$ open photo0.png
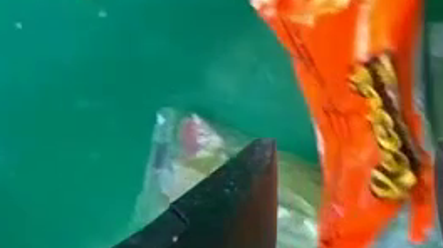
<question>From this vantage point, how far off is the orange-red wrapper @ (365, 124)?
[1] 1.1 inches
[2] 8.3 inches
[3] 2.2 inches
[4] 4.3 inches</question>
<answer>4</answer>
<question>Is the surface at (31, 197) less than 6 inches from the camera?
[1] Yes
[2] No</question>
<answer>2</answer>
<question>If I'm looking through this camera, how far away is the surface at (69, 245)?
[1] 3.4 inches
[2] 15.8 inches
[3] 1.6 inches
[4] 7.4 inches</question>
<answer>4</answer>
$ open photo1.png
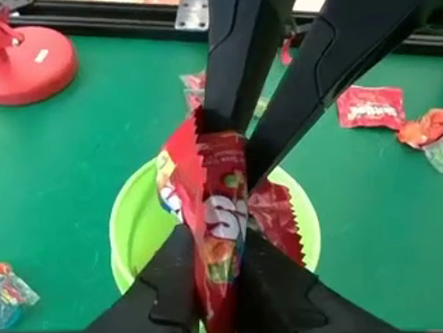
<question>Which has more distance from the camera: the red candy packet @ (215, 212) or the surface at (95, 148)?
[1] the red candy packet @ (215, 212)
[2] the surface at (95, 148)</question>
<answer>2</answer>
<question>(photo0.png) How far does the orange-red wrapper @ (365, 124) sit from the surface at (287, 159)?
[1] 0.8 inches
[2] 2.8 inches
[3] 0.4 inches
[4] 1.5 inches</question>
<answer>4</answer>
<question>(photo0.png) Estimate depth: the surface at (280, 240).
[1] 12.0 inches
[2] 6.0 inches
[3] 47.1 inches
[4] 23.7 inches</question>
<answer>2</answer>
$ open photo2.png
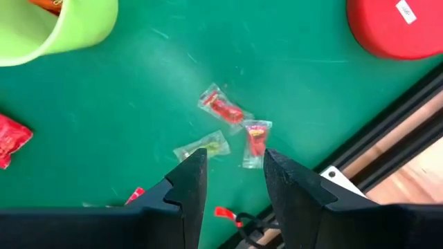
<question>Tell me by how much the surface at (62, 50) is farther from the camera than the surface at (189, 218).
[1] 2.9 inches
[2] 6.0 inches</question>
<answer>2</answer>
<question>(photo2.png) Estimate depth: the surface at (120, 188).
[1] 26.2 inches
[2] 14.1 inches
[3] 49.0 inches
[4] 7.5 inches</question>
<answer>2</answer>
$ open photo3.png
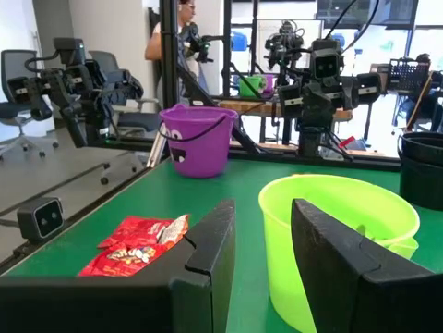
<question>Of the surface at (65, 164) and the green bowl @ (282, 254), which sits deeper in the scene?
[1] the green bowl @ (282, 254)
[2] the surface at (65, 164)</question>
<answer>2</answer>
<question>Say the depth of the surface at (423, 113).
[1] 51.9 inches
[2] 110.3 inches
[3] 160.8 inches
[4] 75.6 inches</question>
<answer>3</answer>
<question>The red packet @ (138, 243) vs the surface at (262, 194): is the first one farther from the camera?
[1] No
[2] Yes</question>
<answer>2</answer>
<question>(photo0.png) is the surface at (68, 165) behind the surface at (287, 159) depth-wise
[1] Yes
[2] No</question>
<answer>1</answer>
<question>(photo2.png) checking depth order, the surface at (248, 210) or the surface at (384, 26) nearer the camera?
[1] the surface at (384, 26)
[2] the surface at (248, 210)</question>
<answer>1</answer>
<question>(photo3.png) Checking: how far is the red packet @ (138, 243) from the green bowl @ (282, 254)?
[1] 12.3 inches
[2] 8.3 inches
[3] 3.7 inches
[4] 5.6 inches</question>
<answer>2</answer>
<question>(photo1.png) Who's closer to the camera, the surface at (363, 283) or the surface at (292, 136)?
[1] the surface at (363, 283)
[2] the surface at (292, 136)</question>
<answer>2</answer>
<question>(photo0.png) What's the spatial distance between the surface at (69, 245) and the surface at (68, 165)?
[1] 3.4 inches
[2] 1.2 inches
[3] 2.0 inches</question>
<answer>2</answer>
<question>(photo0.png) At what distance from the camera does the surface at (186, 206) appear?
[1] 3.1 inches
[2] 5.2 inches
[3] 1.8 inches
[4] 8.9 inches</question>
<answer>1</answer>
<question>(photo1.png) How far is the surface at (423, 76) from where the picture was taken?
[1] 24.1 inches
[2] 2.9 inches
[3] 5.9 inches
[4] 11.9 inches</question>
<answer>1</answer>
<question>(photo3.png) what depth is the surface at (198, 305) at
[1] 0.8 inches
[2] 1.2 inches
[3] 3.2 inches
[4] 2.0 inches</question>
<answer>4</answer>
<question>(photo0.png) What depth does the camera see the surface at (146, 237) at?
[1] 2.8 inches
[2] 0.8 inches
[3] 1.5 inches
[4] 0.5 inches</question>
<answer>1</answer>
